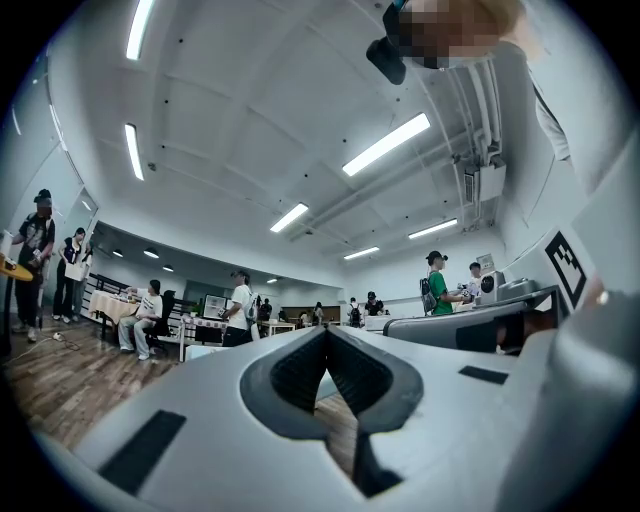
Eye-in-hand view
- Point (360, 230) or point (248, 190): which one is nearer the camera?
- Between point (360, 230) and point (248, 190), the one closer to the camera is point (248, 190).
- camera to point (344, 209) distance pls
- The range from the camera to point (344, 209) is 11 ft.
- Would you say point (398, 304) sits under 20 ft away from the camera? (yes/no)
- Yes
- Next, the distance between point (360, 230) and point (398, 304).
- The 3D distance between point (360, 230) and point (398, 304) comes to 9 ft.
- How far into the scene is point (212, 325), counting from the camera?
- The camera's distance to point (212, 325) comes out to 7 ft.
- What is the true 3D distance from point (344, 209) to point (294, 180)?
- The distance of point (344, 209) from point (294, 180) is about 4 ft.
- Depth check: is point (285, 271) in front of point (294, 180) from the camera's point of view? (yes/no)
- No
- I'd like to know the distance between point (212, 325) and point (285, 271).
- Measured point to point, point (212, 325) and point (285, 271) are 9 ft apart.
